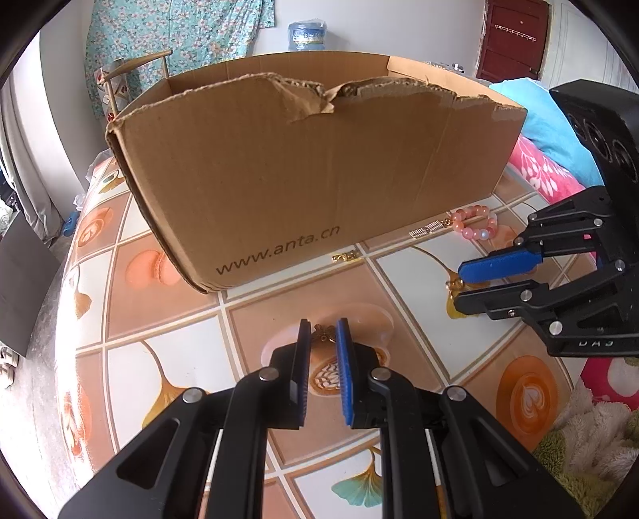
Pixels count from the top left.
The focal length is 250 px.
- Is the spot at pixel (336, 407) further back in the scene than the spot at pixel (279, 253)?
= No.
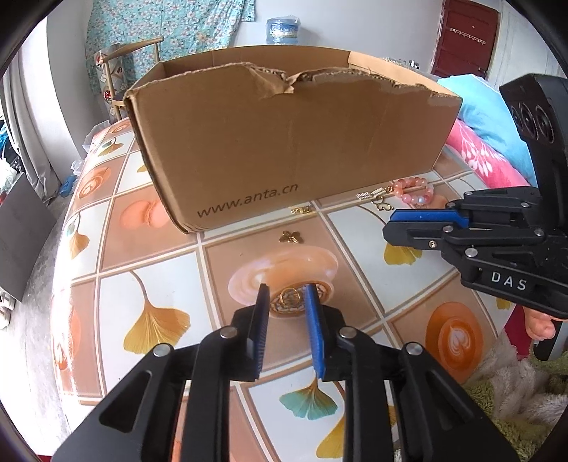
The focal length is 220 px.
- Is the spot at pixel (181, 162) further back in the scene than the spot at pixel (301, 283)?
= No.
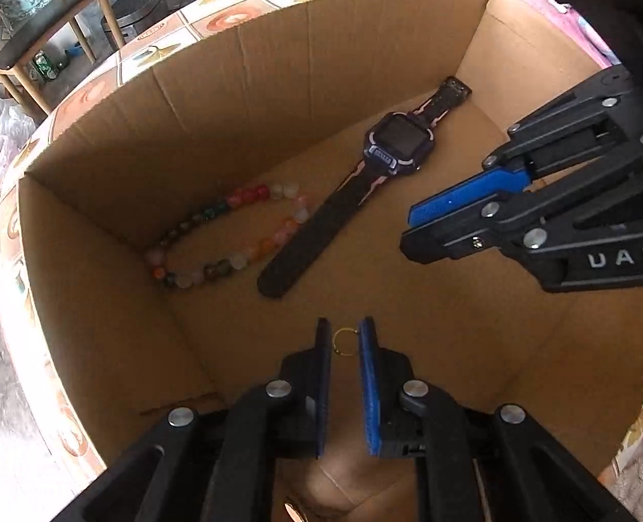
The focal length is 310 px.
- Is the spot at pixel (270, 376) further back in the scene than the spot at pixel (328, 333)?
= Yes.
